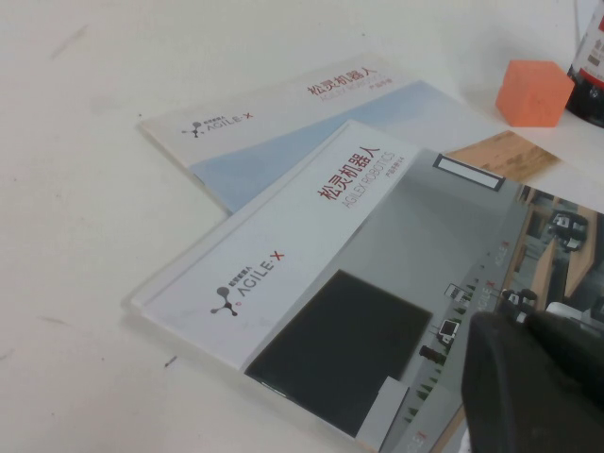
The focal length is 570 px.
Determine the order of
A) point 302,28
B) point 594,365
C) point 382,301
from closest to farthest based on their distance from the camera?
point 594,365
point 382,301
point 302,28

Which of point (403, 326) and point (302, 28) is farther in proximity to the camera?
point (302, 28)

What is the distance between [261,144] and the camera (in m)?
0.398

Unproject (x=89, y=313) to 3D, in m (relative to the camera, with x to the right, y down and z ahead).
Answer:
(-0.099, 0.038, 0.274)

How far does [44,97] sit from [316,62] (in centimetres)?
22.6

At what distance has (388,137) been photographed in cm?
41.8

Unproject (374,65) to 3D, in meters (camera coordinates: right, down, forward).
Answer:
(0.070, -0.151, 0.514)

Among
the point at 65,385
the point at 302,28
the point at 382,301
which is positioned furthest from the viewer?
the point at 302,28

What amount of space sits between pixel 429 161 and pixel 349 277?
13.5cm

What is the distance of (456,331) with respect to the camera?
27.7 centimetres

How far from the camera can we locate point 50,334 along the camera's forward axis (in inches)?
10.39

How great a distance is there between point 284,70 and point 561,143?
22.9cm

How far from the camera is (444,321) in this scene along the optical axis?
0.282 meters

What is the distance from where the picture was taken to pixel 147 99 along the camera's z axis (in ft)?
1.424

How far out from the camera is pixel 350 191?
1.189 ft

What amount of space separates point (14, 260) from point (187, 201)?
98 millimetres

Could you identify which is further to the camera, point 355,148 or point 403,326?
point 355,148

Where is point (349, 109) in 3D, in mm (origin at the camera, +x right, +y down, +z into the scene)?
(42, -97, 447)

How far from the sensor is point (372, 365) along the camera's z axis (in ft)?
0.851

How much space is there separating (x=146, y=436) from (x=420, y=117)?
318 millimetres

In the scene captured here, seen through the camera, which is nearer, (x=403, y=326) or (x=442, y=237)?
(x=403, y=326)

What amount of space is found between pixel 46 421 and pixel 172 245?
112 millimetres

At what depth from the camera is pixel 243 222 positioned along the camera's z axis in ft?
1.089
